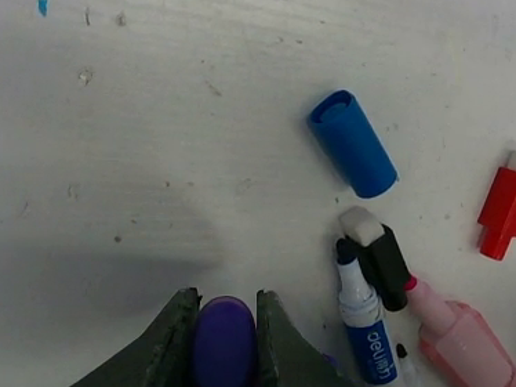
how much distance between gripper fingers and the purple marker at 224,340 23 millimeters
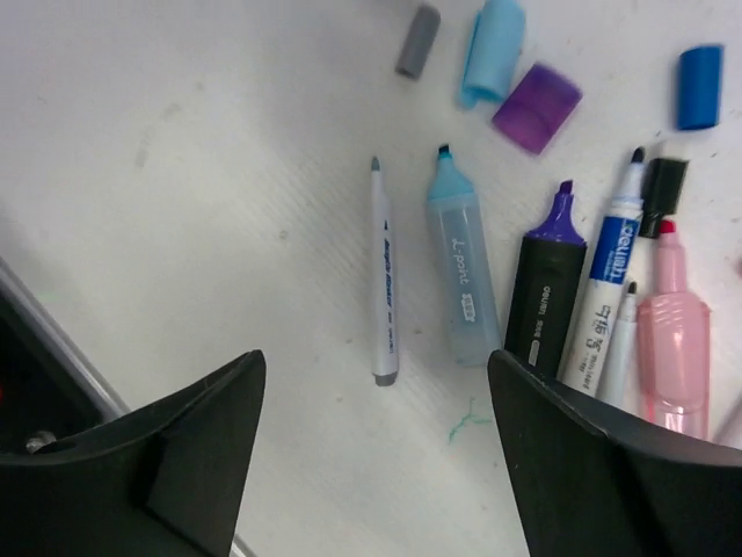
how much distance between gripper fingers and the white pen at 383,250 86 millimeters
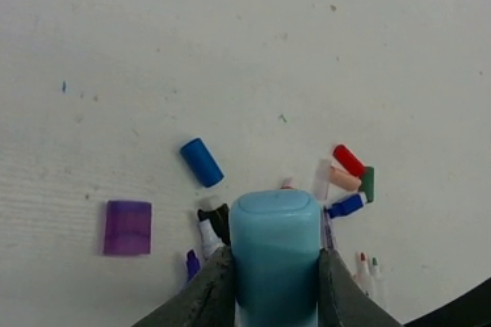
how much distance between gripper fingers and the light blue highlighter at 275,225 23 millimeters
